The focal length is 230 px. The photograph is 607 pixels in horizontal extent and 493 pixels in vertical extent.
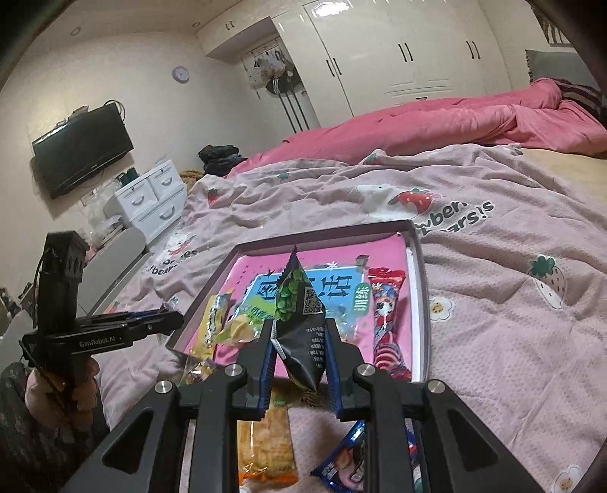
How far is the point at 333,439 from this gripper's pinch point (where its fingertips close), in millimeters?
109

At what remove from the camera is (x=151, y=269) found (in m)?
0.513

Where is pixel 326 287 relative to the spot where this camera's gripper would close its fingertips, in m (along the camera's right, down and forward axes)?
(0.031, -0.009, 0.161)

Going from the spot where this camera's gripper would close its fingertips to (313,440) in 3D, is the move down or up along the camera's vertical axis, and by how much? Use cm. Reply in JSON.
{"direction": "down", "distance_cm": 10.8}

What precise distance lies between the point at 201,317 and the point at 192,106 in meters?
2.581

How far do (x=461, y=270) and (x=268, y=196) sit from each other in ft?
1.637

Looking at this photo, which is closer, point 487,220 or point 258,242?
point 487,220

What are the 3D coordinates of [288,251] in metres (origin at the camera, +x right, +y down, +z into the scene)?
(-0.020, -0.023, 0.385)

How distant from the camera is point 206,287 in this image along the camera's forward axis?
346 millimetres

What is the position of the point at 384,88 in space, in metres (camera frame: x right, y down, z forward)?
(0.871, -1.847, 1.790)

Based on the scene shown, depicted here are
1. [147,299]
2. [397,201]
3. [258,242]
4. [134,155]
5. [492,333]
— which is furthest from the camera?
[134,155]

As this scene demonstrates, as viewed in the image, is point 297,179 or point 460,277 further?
point 297,179

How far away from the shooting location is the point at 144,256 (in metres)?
1.182

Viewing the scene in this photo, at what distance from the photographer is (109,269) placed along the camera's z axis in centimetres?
98.0

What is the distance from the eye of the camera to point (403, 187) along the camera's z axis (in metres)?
0.391

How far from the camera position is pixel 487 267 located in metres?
0.198

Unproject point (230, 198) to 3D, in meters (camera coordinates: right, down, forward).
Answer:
(-0.216, -0.206, 0.677)

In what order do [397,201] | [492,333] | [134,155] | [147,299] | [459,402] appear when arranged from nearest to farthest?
[459,402] → [492,333] → [397,201] → [147,299] → [134,155]

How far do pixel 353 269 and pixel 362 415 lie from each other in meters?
0.244

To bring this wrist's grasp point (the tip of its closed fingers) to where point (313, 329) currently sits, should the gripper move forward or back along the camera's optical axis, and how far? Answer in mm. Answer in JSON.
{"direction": "back", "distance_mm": 28}

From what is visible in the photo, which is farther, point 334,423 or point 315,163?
point 315,163

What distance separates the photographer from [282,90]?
257.9 centimetres

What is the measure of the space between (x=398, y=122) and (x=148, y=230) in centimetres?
147.9

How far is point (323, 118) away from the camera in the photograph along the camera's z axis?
7.402 ft

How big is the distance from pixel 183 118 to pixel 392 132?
220.2 centimetres

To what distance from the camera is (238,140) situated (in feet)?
8.482
